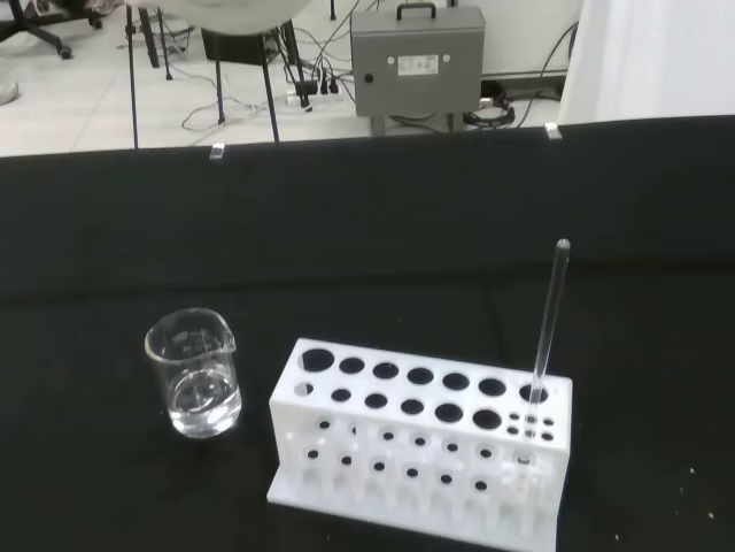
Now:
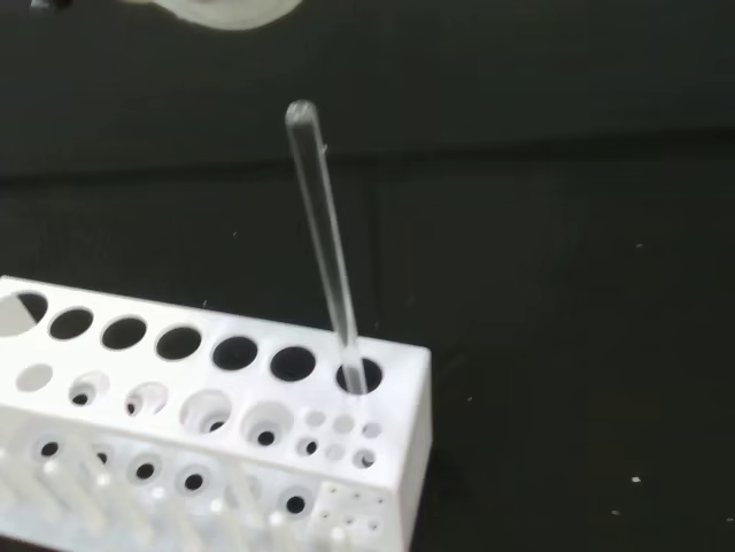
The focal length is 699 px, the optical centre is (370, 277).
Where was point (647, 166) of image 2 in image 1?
[675, 277]
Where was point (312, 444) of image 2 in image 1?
[516, 429]
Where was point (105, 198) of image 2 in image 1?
[302, 297]
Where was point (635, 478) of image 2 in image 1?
[693, 469]
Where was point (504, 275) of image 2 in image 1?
[589, 347]
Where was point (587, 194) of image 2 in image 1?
[637, 296]
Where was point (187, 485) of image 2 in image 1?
[408, 474]
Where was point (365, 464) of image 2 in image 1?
[549, 439]
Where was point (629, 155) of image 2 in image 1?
[662, 270]
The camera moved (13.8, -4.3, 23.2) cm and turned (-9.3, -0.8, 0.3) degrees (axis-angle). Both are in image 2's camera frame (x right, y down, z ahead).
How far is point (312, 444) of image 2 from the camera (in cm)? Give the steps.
Same point in image 1: (516, 429)
Lens distortion: small
Corrected for the turn = (516, 429) rotated by (9.3, 0.8, -0.3) degrees = (523, 313)
Parallax in x = 523 - 312 = 211 px
Pixels from centre = 523 - 370 = 153 px
Depth = (focal length * move right - pixels from centre * move ahead) / parallax = (699 * 13.8 - 153 * 23.2) / 211 = (9646.2 - 3549.6) / 211 = 6096.6 / 211 = 28.9 cm
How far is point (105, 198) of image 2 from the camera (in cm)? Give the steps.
Same point in image 1: (302, 297)
Lens distortion: small
Corrected for the turn = (302, 297) rotated by (9.3, 0.8, -0.3) degrees = (311, 183)
Parallax in x = 311 - 105 = 206 px
Pixels from centre = 311 - 370 = -59 px
Depth = (focal length * move right - pixels from centre * move ahead) / parallax = (699 * 13.8 - (-59) * 23.2) / 206 = (9646.2 - (-1368.8)) / 206 = 11015 / 206 = 53.5 cm
